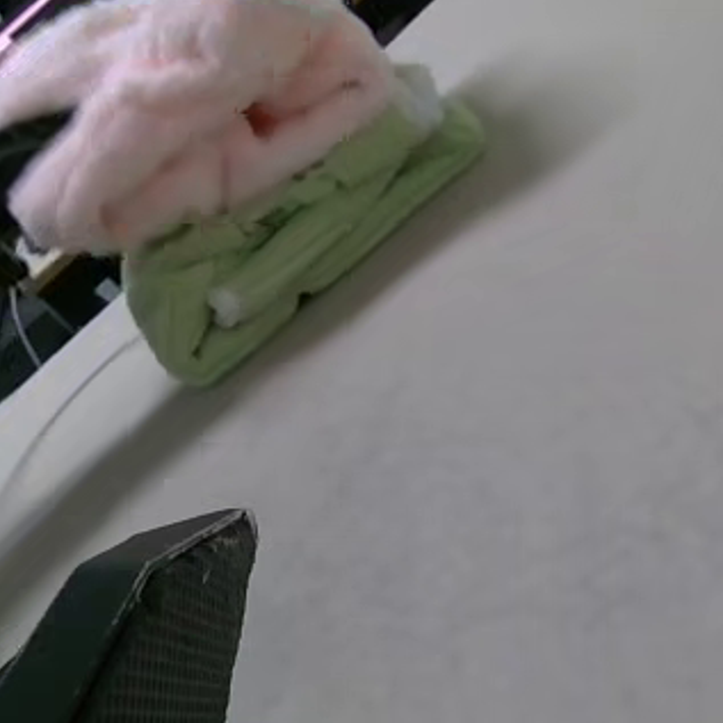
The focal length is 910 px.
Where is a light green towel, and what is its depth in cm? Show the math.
Pixel: (272, 252)
Opposite edges: (145, 334), (481, 145)
Size in the image = √((481 − 145)² + (334 − 145)²) = 386 px
Physical size ≈ 15.4 cm
Depth = focal length × physical size / size in the image = 910 × 15.4 / 386 = 36.3 cm
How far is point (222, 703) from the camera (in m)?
0.09
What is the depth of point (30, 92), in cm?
32.9
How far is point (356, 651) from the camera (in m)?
0.20
